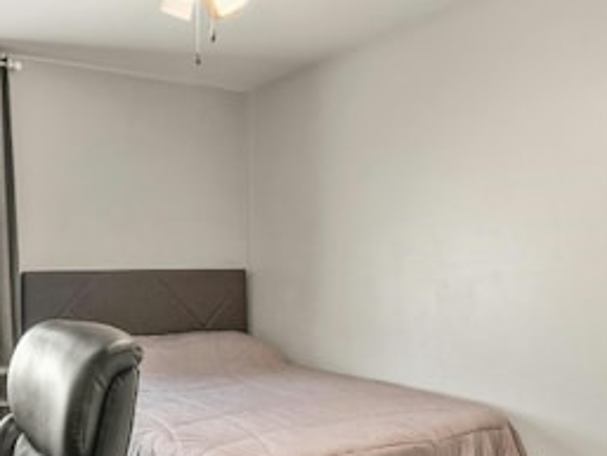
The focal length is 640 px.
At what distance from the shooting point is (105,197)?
4.10 meters

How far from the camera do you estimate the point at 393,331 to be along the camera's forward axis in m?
3.67

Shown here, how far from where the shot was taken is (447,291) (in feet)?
11.2

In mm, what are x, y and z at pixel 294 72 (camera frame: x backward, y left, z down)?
(-4435, 100, -1038)

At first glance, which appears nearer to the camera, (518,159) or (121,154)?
(518,159)

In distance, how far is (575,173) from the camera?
9.63 ft

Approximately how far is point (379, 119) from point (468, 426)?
1.81 metres

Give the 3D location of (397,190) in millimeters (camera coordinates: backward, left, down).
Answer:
(-3699, -491, -197)

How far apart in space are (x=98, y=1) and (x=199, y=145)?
1605mm

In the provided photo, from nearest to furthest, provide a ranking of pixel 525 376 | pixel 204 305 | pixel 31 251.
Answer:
pixel 525 376 → pixel 31 251 → pixel 204 305

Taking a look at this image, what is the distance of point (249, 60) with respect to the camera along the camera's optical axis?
413cm

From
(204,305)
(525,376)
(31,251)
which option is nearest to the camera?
(525,376)

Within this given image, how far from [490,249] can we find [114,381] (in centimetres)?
246

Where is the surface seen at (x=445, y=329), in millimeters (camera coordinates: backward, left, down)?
(-3397, -696, 532)

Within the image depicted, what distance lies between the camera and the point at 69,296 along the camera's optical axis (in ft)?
12.5

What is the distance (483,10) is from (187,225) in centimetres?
228

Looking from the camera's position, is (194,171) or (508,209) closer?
(508,209)

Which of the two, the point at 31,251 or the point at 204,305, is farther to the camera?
the point at 204,305

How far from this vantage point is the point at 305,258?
14.1 ft

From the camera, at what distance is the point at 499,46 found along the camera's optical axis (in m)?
3.24

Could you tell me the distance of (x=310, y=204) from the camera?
4.29m

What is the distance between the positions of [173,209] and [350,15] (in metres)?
1.78

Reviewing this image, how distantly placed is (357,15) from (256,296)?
210 cm
